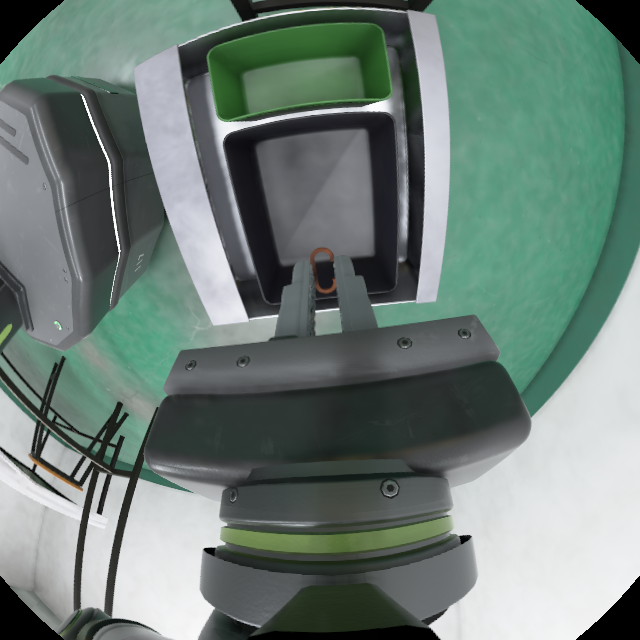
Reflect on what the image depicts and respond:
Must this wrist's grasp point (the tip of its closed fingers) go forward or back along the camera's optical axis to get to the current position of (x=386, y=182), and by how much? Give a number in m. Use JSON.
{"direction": "forward", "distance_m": 0.128}

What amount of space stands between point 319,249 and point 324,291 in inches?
1.24

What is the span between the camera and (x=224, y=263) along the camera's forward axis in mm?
299

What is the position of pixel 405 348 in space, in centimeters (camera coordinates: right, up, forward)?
(2.5, -0.8, 6.9)

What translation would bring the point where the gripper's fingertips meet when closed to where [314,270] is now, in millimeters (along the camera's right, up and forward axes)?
(-6, 0, -3)

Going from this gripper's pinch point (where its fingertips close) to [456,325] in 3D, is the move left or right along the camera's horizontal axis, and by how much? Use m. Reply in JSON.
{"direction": "right", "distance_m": 0.042}

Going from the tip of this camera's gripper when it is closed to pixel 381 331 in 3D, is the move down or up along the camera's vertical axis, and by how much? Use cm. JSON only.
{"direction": "down", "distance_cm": 3.6}

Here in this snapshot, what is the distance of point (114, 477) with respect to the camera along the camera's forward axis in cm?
177.5

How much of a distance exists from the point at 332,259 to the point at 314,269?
0.014m

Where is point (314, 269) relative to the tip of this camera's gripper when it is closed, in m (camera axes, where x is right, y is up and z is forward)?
(-0.006, 0.000, -0.003)

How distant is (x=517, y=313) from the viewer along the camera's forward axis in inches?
23.04

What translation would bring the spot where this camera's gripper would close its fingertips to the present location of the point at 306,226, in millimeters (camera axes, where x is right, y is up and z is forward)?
(-25, 124, 231)

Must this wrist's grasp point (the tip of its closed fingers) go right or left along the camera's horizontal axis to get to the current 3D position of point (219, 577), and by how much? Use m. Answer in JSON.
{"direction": "left", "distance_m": 0.020}

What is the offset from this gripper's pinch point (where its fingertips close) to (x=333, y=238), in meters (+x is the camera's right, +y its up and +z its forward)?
(0.021, 0.107, 0.245)

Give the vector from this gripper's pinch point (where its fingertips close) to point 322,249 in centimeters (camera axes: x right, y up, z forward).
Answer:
(-0.1, 1.1, -1.2)

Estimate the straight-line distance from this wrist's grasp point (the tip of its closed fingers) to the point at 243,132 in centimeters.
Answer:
21.6

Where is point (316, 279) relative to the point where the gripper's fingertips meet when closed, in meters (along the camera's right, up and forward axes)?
(-0.005, -0.005, 0.002)

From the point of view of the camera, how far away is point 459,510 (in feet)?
4.400

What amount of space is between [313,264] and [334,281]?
0.062 ft

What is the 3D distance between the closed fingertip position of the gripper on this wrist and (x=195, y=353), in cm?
10.3
